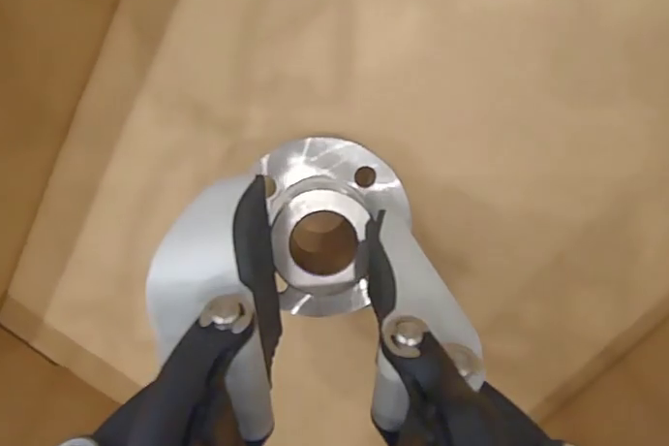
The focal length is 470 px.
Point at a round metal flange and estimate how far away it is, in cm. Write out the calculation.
Pixel: (338, 176)
Edge pixels: (325, 137), (354, 310)
Size in pixels = √((354 - 325)² + (310 - 137)²) = 175 px
Real size ≈ 5.2 cm
Distance from the camera = focal length · real size / size in pixels = 470 · 5.2 / 175 = 14.0 cm
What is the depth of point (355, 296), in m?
0.139
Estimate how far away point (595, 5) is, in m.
0.117
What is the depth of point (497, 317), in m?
0.153
